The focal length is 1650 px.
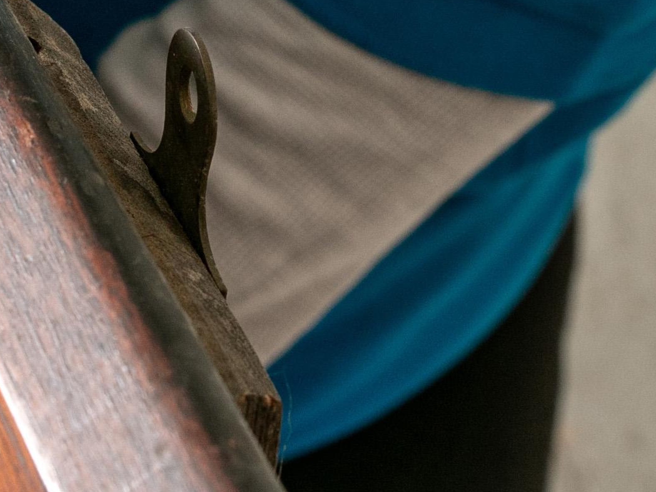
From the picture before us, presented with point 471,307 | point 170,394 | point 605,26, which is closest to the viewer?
point 170,394

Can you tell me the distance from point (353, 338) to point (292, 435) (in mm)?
57

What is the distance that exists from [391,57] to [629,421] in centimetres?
128

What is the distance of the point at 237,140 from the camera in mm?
732

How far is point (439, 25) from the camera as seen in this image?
70 centimetres

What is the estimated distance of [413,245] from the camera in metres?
0.82

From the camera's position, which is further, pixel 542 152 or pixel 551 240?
pixel 551 240

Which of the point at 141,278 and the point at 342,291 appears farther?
the point at 342,291

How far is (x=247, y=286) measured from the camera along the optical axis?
0.74 m

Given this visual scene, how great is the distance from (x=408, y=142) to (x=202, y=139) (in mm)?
320

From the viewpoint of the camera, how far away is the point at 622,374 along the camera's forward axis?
6.40 feet

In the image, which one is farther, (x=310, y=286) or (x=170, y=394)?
(x=310, y=286)

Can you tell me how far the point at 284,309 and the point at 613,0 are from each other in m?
0.20

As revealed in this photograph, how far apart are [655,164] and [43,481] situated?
183cm

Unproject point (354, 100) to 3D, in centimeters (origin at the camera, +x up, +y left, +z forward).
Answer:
(6, -1, 72)

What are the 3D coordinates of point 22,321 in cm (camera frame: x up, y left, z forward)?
(-2, 7, 35)

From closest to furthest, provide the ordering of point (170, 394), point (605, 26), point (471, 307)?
point (170, 394), point (605, 26), point (471, 307)

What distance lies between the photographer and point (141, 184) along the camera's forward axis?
0.45 m

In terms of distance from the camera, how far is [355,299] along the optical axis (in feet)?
2.68

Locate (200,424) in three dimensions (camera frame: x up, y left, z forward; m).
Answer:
(-0.04, 0.03, 0.33)

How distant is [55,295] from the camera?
0.35 m

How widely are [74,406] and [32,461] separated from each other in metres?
0.01

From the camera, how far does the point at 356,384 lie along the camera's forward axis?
0.84m
